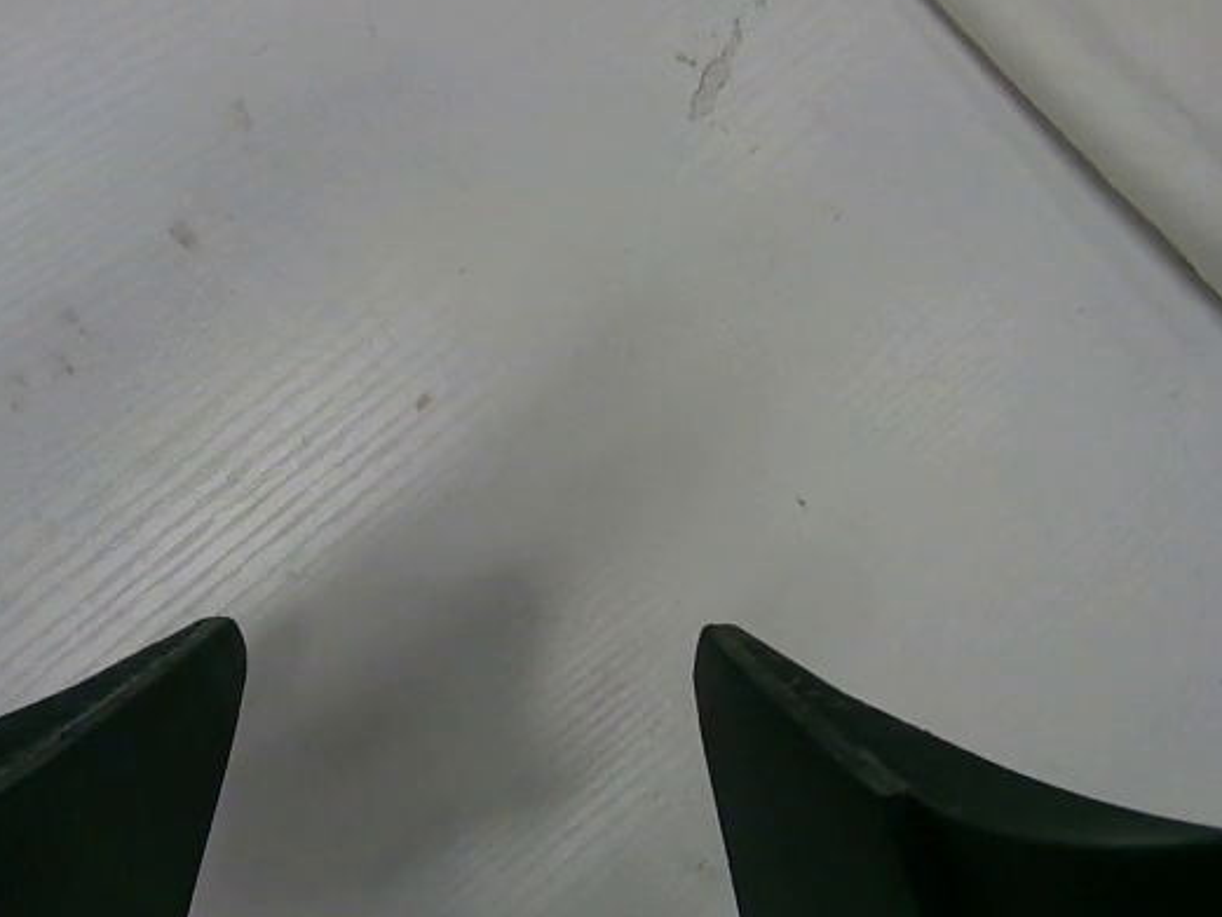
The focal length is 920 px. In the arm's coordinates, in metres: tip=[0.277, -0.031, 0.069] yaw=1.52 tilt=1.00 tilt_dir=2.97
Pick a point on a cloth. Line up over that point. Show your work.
Cloth: at (1138, 55)
Where the gripper would land: (433, 642)
Error right in the picture ≈ 0.182 m
Error up in the picture ≈ 0.152 m
Picture right, in the arm's axes = (cos(yaw), sin(yaw)) = (cos(1.52), sin(1.52)) = (0.051, 0.999)
Picture up, in the arm's axes = (-sin(yaw), cos(yaw)) = (-0.999, 0.051)
Move = error right * picture right + error up * picture up = 0.182 * (0.051, 0.999) + 0.152 * (-0.999, 0.051) = (-0.143, 0.190) m
Target = tip + move = (0.277, -0.031) + (-0.143, 0.190) = (0.134, 0.159) m
Distance to move = sqrt((-0.143)^2 + 0.190^2) = 0.238 m
Already lined up (within 0.02 m)? 0.238 >= 0.02, so no
